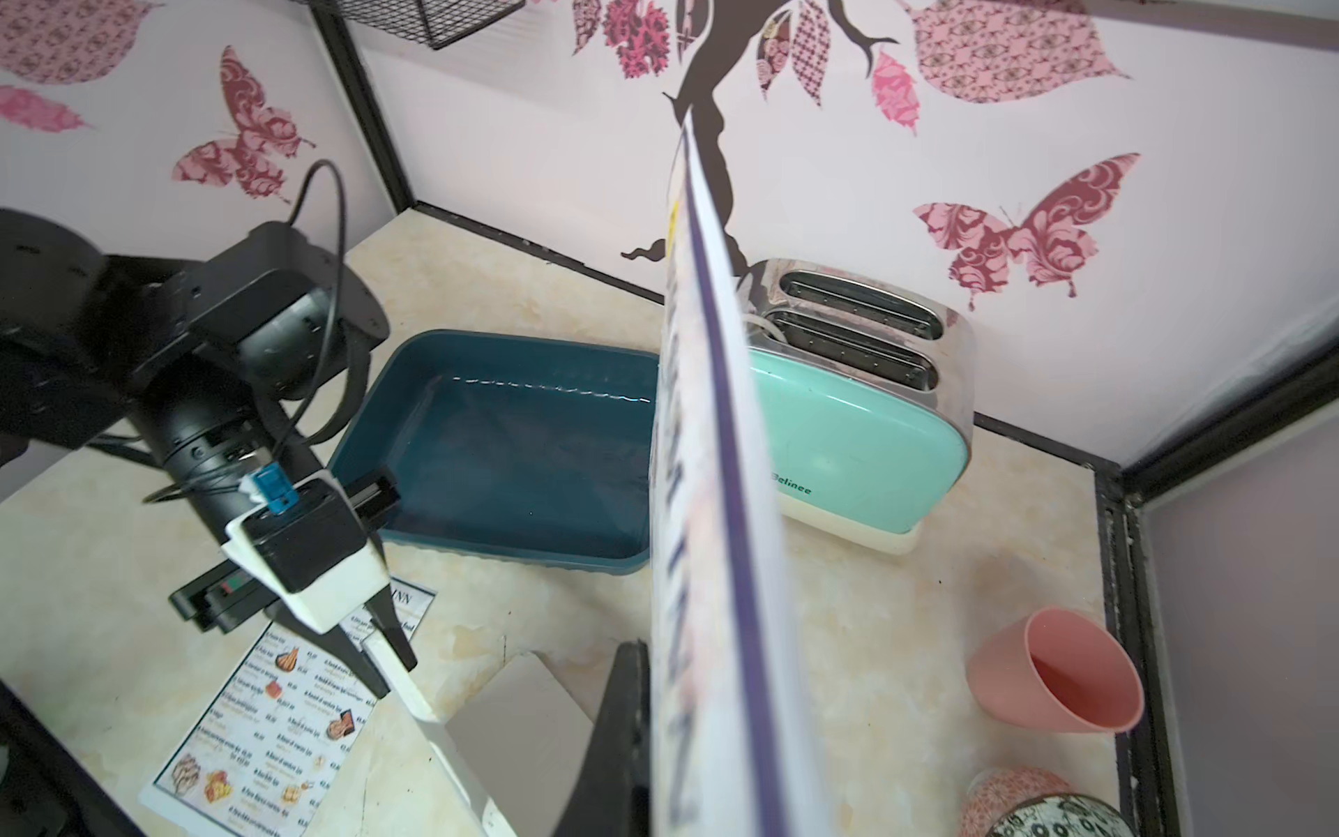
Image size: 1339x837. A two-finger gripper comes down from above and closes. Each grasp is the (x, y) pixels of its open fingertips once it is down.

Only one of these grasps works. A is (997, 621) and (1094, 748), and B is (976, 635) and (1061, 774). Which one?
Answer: A

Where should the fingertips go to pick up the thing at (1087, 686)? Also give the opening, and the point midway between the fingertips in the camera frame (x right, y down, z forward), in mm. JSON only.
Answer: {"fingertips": [[1025, 608], [1107, 744]], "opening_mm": 90, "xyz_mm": [322, 196, 367]}

